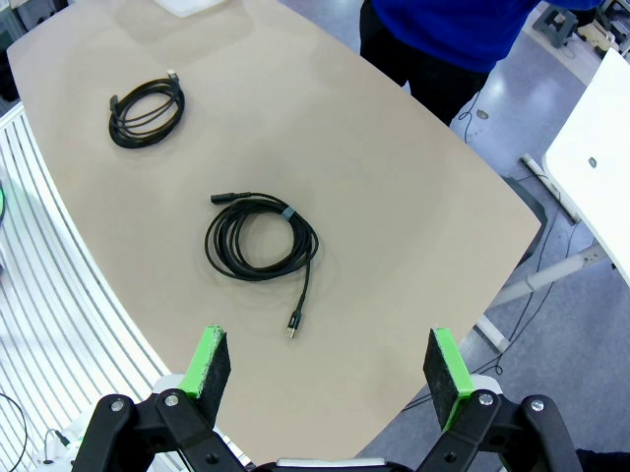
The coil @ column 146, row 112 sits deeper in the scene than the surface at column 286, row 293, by 3.0 in.
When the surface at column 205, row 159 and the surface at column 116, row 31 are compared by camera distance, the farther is the surface at column 116, row 31.
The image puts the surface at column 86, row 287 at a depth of 21.9 in.
